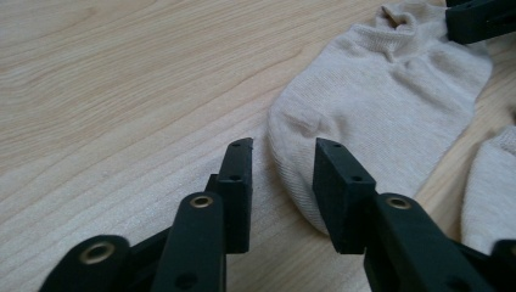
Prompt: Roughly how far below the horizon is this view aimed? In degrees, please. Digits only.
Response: 60

